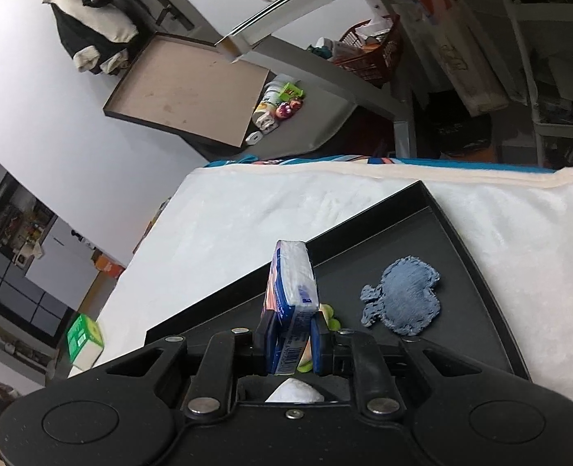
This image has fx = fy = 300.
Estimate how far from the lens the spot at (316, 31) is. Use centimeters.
72.4 cm or so.
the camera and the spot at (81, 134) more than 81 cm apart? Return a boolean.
true
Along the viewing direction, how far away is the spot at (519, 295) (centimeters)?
The depth is 16.8 cm.
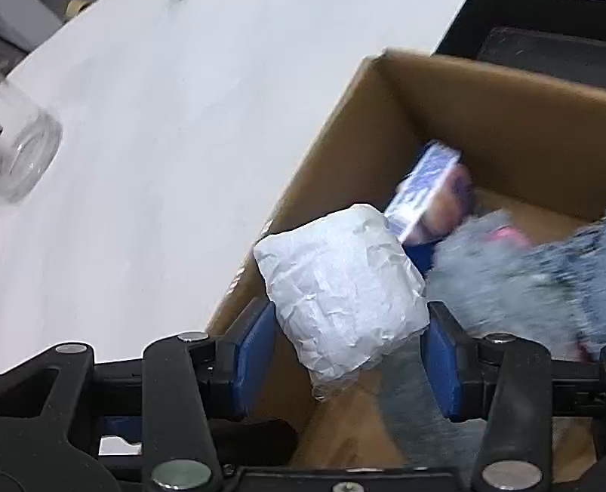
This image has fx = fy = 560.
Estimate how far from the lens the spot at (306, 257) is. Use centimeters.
13.1 cm or so.
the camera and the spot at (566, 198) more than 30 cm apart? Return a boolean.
false
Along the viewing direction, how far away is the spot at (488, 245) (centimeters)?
The depth is 18.3 cm.
